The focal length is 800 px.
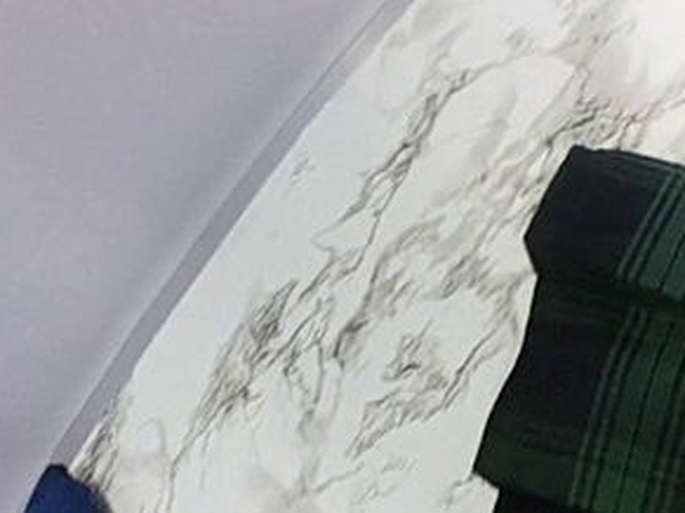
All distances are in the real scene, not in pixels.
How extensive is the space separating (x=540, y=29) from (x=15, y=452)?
430mm

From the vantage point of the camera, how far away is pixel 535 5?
38.9 centimetres

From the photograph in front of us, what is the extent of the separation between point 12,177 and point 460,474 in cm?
27.3

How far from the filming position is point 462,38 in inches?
16.17

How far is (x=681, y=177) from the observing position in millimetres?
295

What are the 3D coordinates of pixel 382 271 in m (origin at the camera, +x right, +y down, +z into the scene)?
(0.020, 0.008, 0.394)

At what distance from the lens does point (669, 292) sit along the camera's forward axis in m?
0.28

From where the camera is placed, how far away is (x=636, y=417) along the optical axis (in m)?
0.28

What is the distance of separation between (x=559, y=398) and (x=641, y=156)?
108 millimetres

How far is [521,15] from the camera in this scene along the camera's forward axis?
0.39 metres

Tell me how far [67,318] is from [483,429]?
0.28 meters

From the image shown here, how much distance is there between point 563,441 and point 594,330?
0.05m

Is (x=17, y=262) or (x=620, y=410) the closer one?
(x=620, y=410)

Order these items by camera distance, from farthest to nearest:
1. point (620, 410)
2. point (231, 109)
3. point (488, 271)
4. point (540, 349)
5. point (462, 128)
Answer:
point (231, 109)
point (462, 128)
point (488, 271)
point (540, 349)
point (620, 410)

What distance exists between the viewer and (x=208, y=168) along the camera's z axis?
470 mm

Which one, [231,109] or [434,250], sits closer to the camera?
[434,250]

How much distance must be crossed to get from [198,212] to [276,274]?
79 millimetres

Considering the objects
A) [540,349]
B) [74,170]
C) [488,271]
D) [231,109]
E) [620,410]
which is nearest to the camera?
[620,410]

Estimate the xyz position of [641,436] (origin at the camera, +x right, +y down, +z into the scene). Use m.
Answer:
(0.111, 0.068, 0.277)

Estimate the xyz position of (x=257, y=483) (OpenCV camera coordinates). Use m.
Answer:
(-0.046, 0.117, 0.403)

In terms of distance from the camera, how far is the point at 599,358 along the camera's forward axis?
0.30 meters

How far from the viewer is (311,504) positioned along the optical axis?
379mm

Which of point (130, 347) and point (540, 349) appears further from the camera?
point (130, 347)
